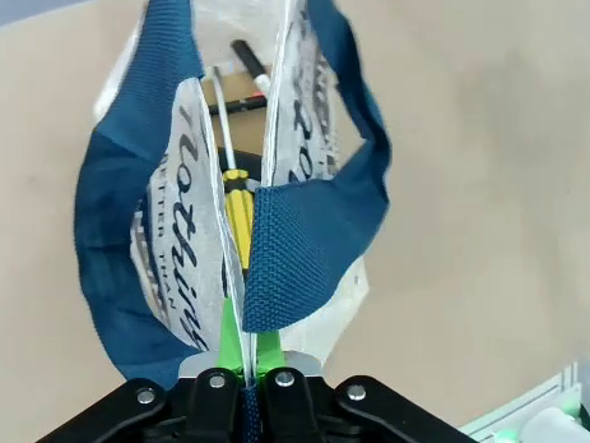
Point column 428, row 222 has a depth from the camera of 46 cm.
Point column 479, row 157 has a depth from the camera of 48 cm.
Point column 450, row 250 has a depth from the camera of 47 cm.
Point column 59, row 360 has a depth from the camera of 37 cm.
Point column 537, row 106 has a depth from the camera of 52 cm.
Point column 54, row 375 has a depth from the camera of 37 cm.
